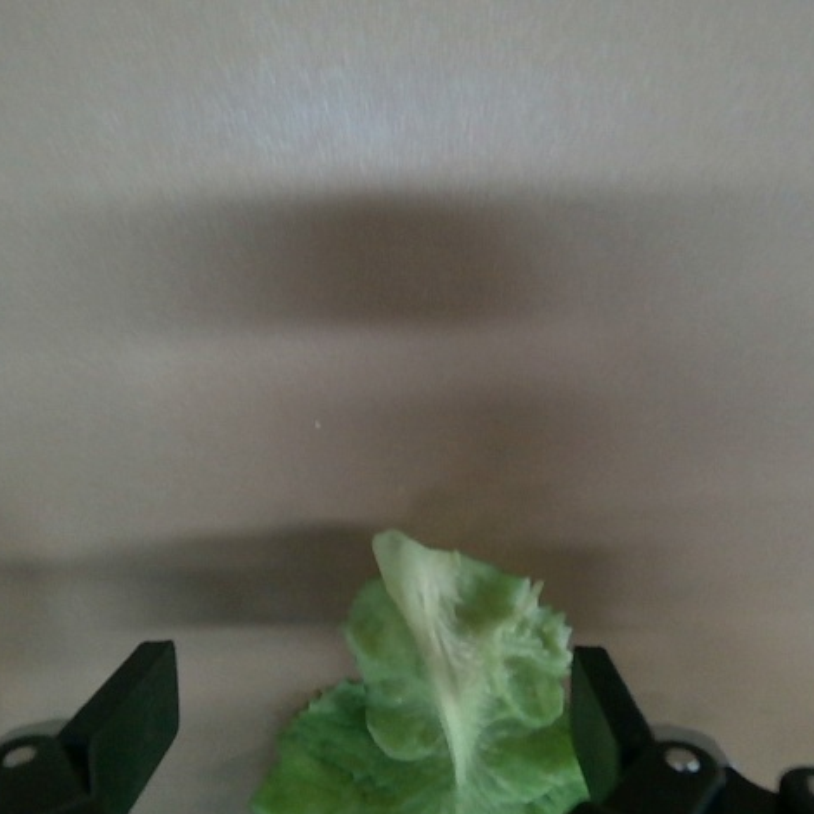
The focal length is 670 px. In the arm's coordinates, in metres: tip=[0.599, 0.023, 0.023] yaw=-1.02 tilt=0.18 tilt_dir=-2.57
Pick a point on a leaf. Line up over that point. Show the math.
Leaf: at (445, 710)
Where the gripper would land: (383, 624)
Gap right in the image ≈ 0.016 m
Gap up in the image ≈ -0.018 m
Image right, in the arm's axes = (cos(yaw), sin(yaw)) = (cos(-1.02), sin(-1.02)) = (0.523, -0.852)
Image up, in the arm's axes = (-sin(yaw), cos(yaw)) = (0.852, 0.523)
Move = gap right × image right + gap up × image up = 0.016 × (0.523, -0.852) + (-0.018) × (0.852, 0.523) = (-0.007, -0.023) m
Target = tip + move = (0.599, 0.023) + (-0.007, -0.023) = (0.592, 0.000) m
Length of the move = √((-0.007)² + (-0.023)²) = 0.024 m
Lined up before moving (within 0.02 m)? 0.024 ≥ 0.02, so no
